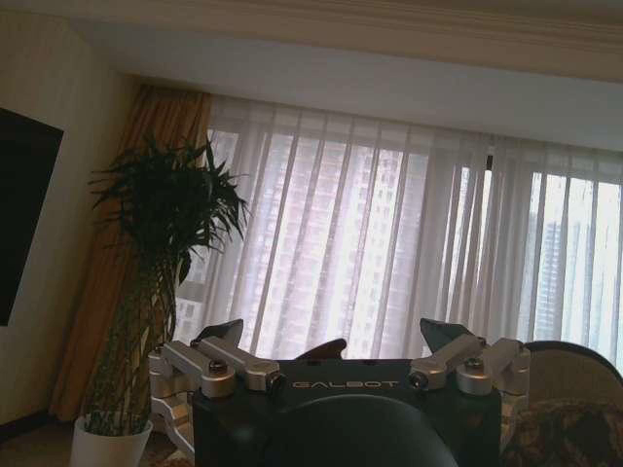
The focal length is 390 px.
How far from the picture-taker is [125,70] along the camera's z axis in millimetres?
2438

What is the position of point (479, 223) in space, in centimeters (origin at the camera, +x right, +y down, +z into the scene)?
(110.3, -9.7, 252.3)

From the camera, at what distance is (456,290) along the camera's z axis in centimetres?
245.6

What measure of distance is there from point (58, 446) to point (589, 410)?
2.65 metres

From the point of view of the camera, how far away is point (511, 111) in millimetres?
2111

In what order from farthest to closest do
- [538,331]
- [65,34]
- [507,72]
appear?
[538,331]
[65,34]
[507,72]

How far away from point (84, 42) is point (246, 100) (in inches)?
38.77

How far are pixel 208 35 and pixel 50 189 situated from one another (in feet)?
3.92

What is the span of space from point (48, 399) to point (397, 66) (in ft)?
9.26

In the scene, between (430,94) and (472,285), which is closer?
(430,94)

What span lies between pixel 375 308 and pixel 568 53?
167.2cm

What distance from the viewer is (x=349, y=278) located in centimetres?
250.1

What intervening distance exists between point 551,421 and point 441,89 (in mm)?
1624

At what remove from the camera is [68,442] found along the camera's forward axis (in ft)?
7.23

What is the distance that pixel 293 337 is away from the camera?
8.072 feet

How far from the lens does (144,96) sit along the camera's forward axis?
2.64 metres

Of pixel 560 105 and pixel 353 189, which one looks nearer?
pixel 560 105

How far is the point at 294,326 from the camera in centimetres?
247.2

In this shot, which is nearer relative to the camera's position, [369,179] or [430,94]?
[430,94]

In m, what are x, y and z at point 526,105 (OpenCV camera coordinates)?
(1.138, -0.705, 2.026)

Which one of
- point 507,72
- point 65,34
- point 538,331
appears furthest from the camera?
point 538,331

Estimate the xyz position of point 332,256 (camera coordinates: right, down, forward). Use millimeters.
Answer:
(133, 121, 2533)

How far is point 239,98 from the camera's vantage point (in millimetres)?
2755
